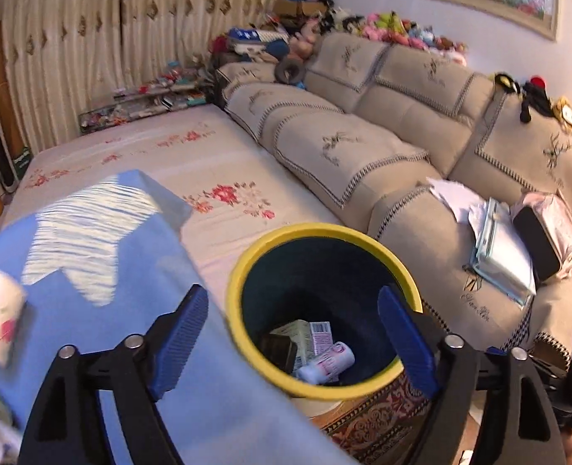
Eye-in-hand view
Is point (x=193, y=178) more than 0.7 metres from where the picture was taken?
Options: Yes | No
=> Yes
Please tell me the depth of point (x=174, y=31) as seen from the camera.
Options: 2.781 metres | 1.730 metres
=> 1.730 metres
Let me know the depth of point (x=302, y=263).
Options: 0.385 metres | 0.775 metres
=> 0.385 metres
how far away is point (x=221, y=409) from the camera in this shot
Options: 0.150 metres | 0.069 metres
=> 0.150 metres
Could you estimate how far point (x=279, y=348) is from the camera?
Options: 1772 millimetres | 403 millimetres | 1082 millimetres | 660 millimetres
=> 403 millimetres
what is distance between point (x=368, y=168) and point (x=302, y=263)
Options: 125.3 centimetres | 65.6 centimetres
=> 65.6 centimetres
